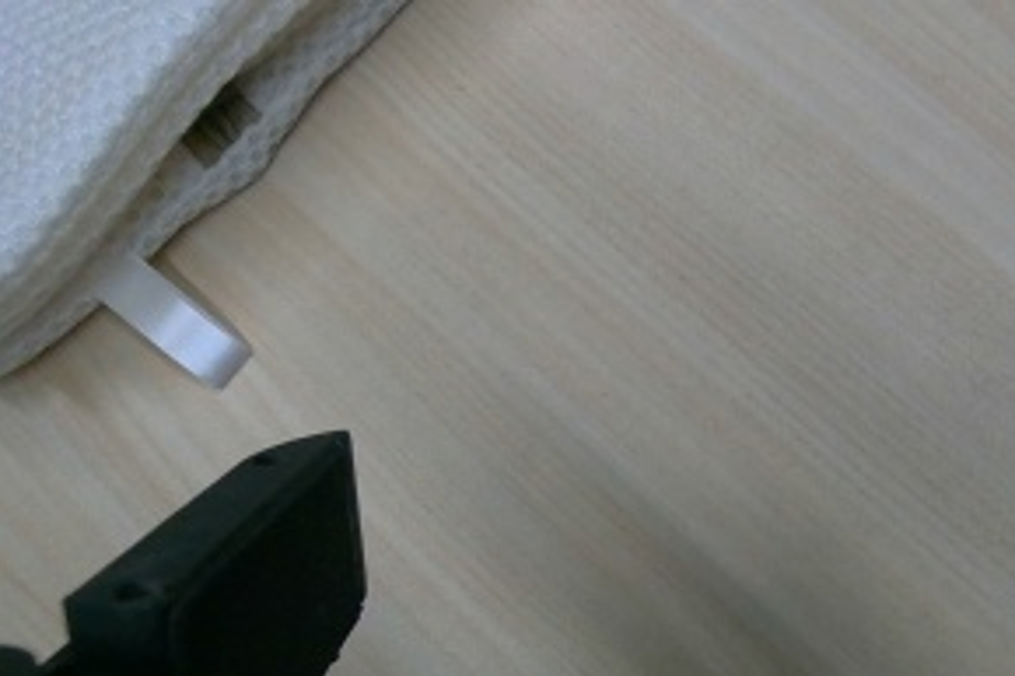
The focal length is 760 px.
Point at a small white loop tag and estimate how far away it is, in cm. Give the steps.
Pixel: (145, 295)
Endpoints: (113, 273), (236, 372)
Apparent size = √((236 − 113)² + (372 − 273)²) = 158 px
Real size ≈ 3.3 cm
Distance = focal length × real size / apparent size = 760 × 3.3 / 158 = 15.9 cm
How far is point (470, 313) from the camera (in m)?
0.154
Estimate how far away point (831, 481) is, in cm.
14.3
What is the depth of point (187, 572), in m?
0.063
